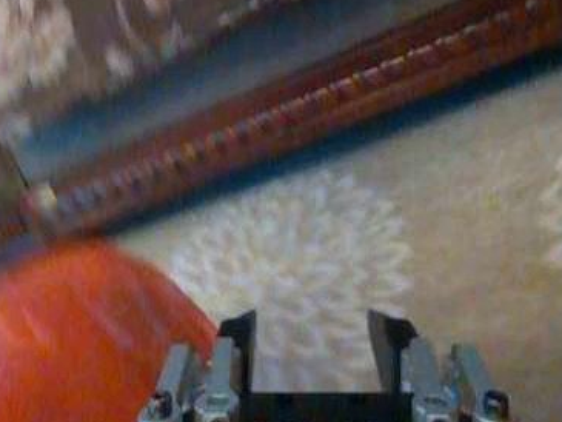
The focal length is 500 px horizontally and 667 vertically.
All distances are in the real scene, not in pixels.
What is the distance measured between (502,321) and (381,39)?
13.38 inches

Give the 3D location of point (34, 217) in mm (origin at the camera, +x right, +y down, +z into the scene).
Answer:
(-445, 9, 908)

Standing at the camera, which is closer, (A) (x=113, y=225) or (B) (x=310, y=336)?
(B) (x=310, y=336)

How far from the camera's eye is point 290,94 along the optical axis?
2.501 ft

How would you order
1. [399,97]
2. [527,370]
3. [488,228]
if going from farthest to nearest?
1. [399,97]
2. [488,228]
3. [527,370]

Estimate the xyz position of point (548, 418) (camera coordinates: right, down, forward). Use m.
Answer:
(0.243, 0.140, 0.460)

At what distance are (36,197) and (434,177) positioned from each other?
2.224ft

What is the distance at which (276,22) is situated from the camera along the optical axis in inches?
28.45

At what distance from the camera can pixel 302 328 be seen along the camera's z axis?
2.157 feet

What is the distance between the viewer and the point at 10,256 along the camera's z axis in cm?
94.8

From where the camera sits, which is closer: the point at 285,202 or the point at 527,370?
the point at 527,370

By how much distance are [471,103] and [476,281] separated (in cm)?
29.7

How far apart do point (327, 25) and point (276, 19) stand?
74 millimetres

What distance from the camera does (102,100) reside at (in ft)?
2.638

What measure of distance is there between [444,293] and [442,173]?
0.181m

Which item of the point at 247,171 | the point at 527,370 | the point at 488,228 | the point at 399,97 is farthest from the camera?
the point at 247,171

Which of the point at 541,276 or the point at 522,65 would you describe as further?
the point at 522,65

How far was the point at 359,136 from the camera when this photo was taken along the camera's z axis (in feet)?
2.869

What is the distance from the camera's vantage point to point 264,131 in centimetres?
78.8

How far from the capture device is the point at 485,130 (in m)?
0.749

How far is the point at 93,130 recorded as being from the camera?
2.725ft

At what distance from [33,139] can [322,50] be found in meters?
0.506

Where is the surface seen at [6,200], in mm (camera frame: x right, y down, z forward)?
(-494, -14, 903)
